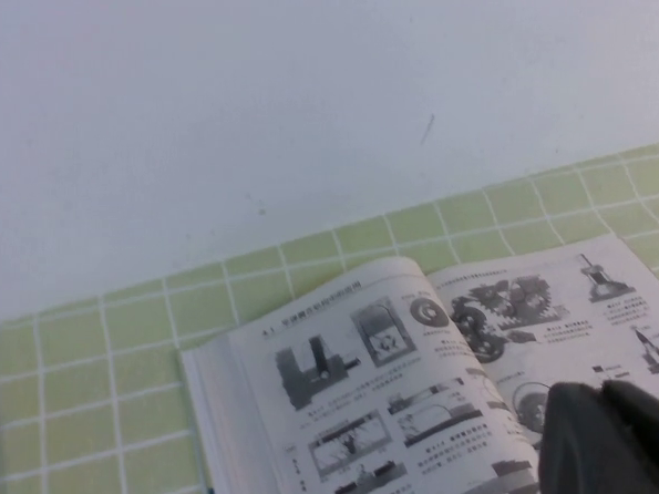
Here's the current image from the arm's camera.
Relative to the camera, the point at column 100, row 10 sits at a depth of 41.0 centimetres.
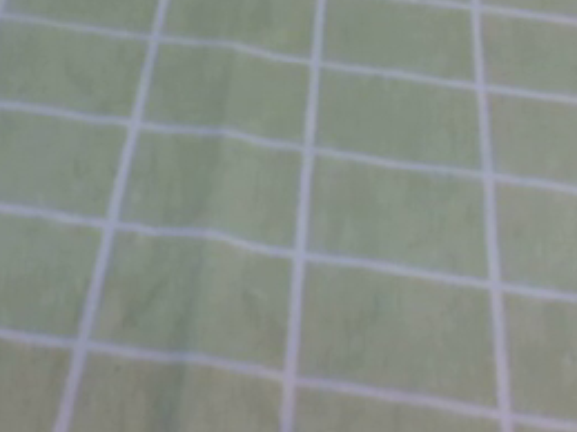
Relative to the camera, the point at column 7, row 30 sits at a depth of 37.4 centimetres.
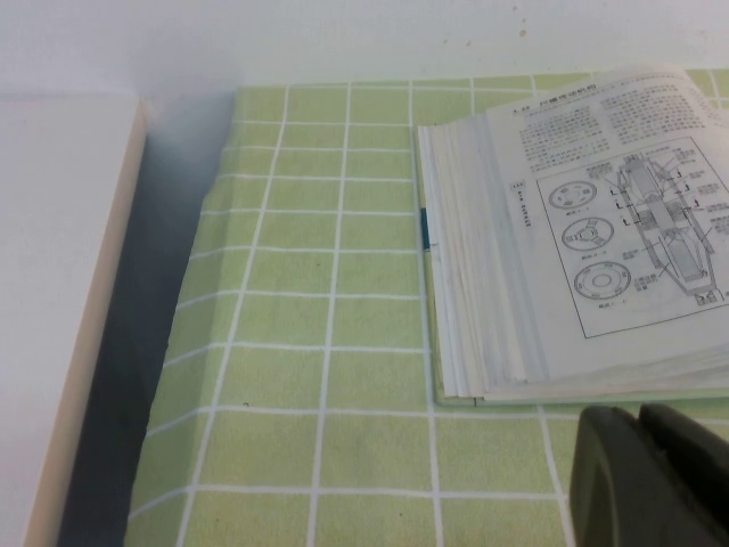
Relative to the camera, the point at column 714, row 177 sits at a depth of 39.7 centimetres.
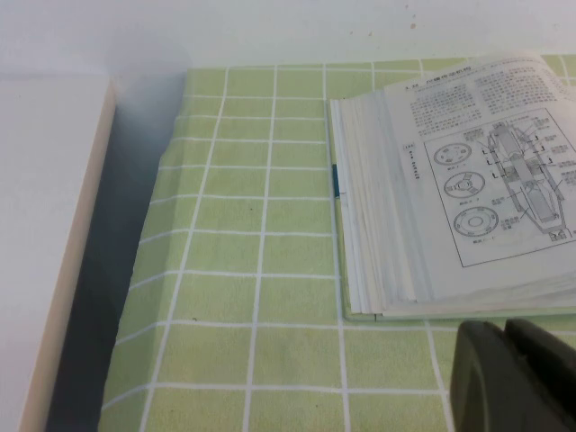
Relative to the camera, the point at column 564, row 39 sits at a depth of 62.3 centimetres.
